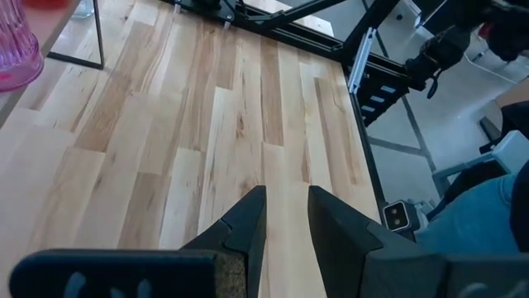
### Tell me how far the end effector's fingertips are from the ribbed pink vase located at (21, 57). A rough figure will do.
Around 23 cm.

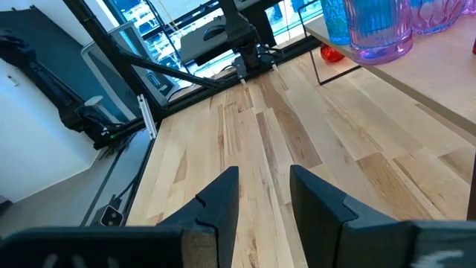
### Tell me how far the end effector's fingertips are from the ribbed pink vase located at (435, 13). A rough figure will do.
Around 29 cm.

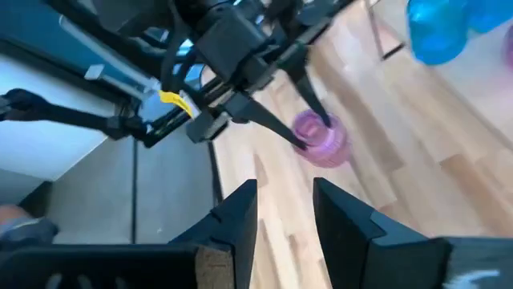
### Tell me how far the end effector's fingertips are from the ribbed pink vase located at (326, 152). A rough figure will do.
Around 16 cm.

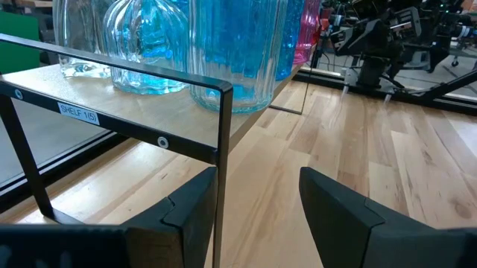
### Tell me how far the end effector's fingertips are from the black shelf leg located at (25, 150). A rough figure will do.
Around 22 cm.

